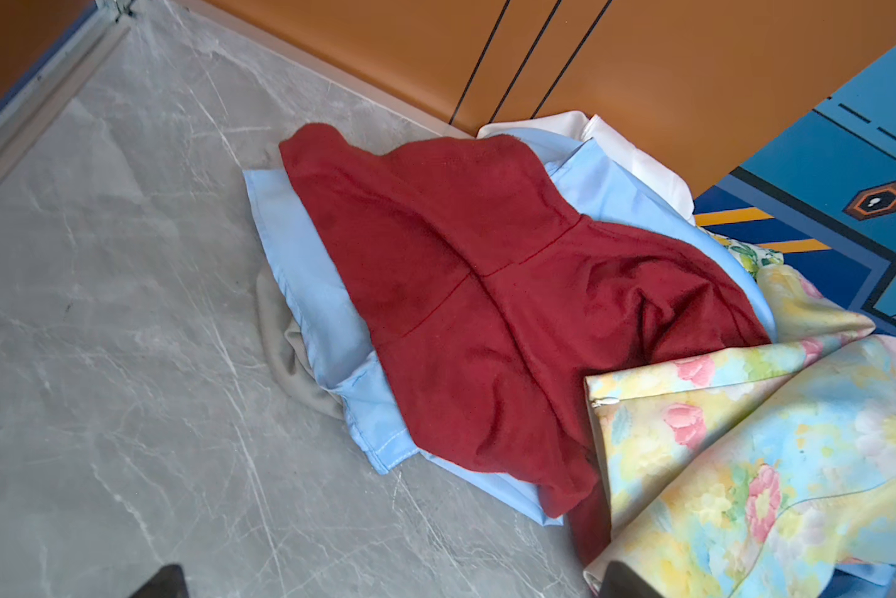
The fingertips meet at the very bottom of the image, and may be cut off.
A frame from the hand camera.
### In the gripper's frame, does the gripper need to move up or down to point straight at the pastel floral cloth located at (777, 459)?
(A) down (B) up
(A) down

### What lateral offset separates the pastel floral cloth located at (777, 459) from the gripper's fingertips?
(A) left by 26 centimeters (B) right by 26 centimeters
(B) right by 26 centimeters

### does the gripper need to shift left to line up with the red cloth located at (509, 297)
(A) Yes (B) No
(B) No

